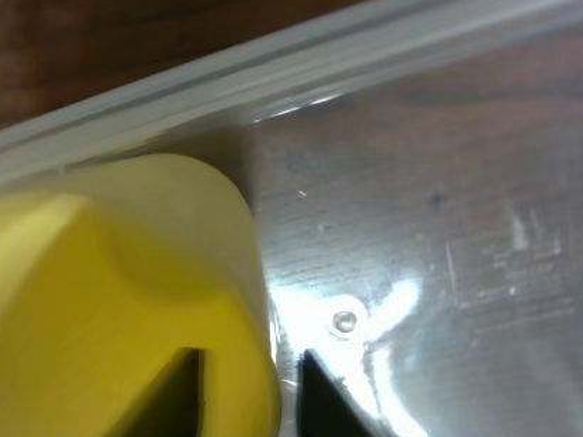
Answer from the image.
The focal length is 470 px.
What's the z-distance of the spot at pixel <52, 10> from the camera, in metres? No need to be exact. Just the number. 0.14
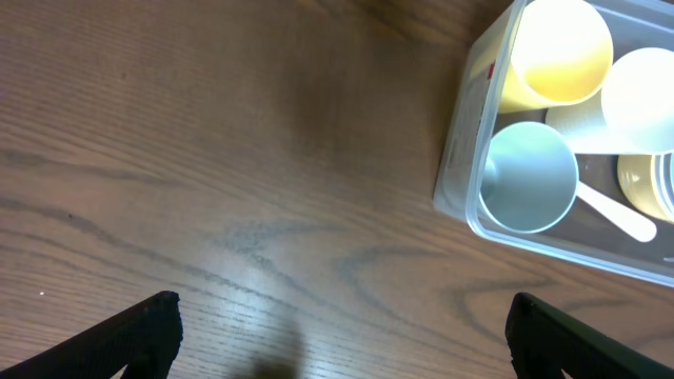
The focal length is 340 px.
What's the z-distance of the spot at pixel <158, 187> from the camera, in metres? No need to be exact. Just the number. 0.29
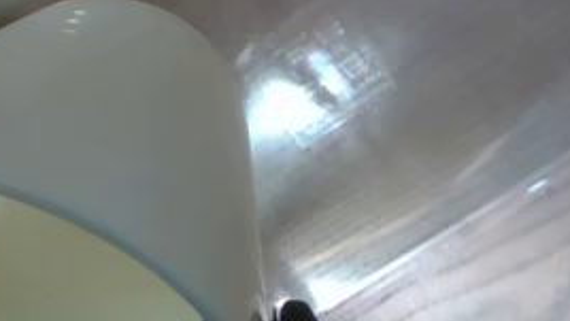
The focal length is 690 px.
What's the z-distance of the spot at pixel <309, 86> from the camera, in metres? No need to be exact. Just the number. 0.24
